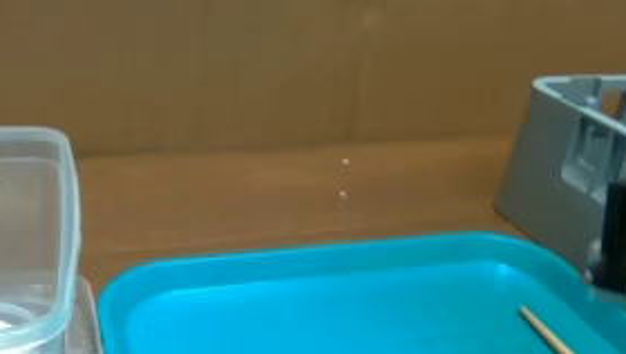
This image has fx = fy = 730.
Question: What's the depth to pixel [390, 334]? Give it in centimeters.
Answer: The depth is 41.8 cm.

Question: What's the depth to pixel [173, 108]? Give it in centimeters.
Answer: The depth is 62.0 cm.

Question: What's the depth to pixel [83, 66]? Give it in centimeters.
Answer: The depth is 57.7 cm.

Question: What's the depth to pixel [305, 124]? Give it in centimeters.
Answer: The depth is 67.1 cm.

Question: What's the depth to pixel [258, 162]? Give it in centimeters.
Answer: The depth is 63.0 cm.

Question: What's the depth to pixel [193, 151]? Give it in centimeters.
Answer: The depth is 64.1 cm.

